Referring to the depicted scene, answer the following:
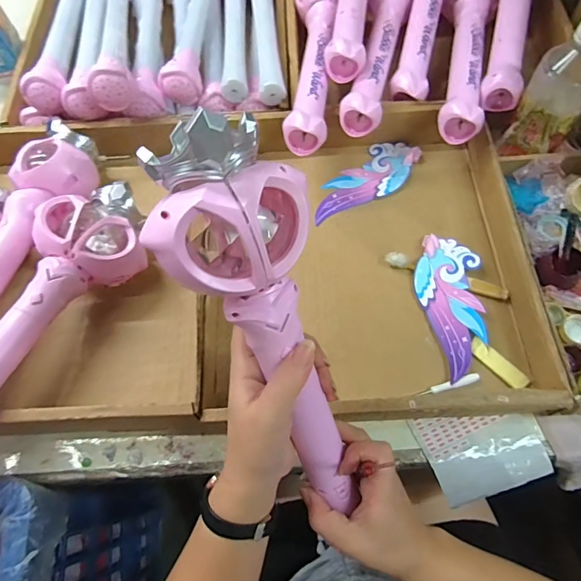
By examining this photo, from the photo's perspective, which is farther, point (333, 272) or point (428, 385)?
point (333, 272)

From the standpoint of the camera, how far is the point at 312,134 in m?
0.48

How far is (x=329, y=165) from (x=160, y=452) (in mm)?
403

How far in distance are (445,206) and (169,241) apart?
0.41 metres

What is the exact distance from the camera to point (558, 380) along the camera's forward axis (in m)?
0.40

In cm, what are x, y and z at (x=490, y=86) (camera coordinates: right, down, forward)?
(23.7, -24.1, 50.0)

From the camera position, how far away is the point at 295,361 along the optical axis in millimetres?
279

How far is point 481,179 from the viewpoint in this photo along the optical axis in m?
0.53

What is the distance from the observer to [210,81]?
0.57 metres

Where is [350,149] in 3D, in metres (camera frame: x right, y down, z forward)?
(0.082, -0.194, 0.580)

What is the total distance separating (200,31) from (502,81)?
1.362 feet

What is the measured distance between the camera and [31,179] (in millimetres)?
482

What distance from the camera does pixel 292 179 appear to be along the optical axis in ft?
0.81

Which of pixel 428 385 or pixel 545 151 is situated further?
pixel 545 151

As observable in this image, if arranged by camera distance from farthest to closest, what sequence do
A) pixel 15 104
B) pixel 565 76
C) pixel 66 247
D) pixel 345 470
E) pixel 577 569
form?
pixel 577 569
pixel 15 104
pixel 565 76
pixel 66 247
pixel 345 470

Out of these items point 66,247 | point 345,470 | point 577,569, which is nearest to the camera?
point 345,470

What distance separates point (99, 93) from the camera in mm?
494

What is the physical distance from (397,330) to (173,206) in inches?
12.47

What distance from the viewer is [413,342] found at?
1.532 ft

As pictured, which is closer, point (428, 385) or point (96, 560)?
point (428, 385)

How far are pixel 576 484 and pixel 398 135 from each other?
19.06 inches

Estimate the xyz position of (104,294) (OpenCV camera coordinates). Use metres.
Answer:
(-0.219, 0.005, 0.497)

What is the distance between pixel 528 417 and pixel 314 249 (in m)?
0.29
